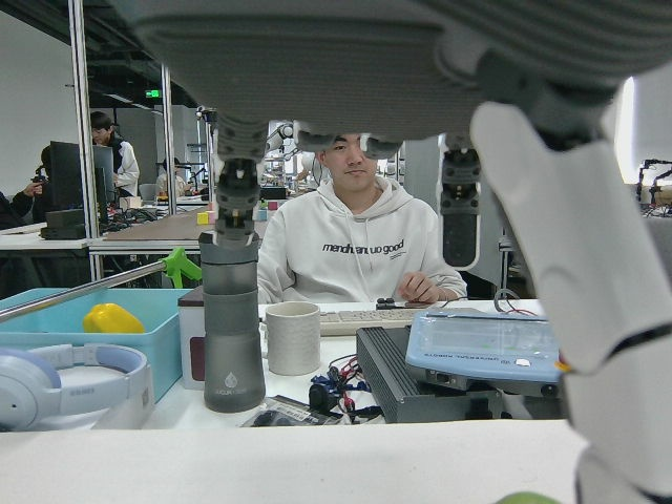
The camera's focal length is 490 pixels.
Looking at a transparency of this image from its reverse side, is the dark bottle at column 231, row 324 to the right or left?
Right
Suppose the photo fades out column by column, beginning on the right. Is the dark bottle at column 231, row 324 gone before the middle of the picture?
No
